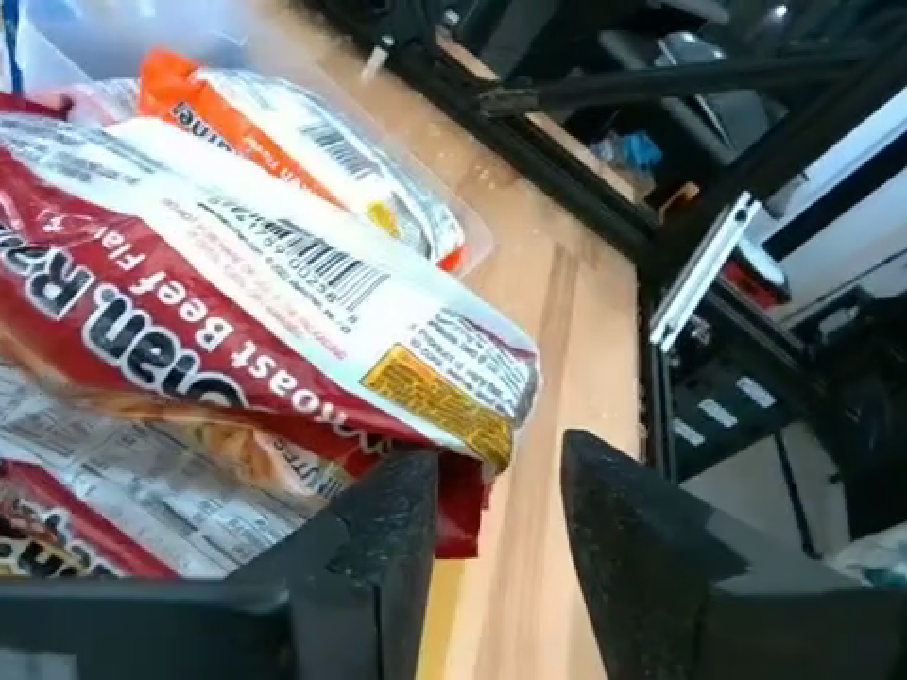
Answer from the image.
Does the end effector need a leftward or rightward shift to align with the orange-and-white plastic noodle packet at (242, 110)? Left
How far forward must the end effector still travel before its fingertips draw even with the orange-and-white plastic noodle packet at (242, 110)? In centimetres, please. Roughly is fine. 14 centimetres
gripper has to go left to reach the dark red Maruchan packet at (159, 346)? Yes
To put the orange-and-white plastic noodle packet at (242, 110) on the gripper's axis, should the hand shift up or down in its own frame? Up
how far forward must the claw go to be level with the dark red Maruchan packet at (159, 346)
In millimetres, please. 6 millimetres
